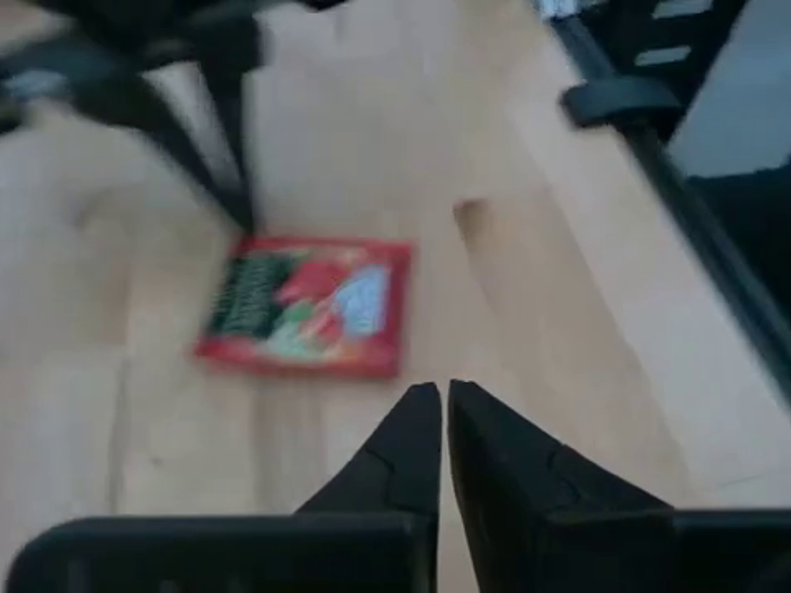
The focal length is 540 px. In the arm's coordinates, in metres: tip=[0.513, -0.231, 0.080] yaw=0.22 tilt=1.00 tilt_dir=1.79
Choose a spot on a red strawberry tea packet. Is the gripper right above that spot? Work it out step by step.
Red strawberry tea packet: pixel (312, 297)
Going straight down, the gripper lands at: (421, 502)
Gap right in the image ≈ -0.041 m
Gap up in the image ≈ 0.079 m
Image right, in the arm's axes = (cos(yaw), sin(yaw)) = (cos(0.22), sin(0.22)) = (0.976, 0.218)
Image up, in the arm's axes = (-sin(yaw), cos(yaw)) = (-0.218, 0.976)
Move = gap right × image right + gap up × image up = -0.041 × (0.976, 0.218) + 0.079 × (-0.218, 0.976) = (-0.057, 0.068) m
Goal = tip + move = (0.513, -0.231) + (-0.057, 0.068) = (0.456, -0.163) m
Length of the move = √((-0.057)² + 0.068²) = 0.089 m
Lined up (within 0.02 m)? 0.089 ≥ 0.02, so no
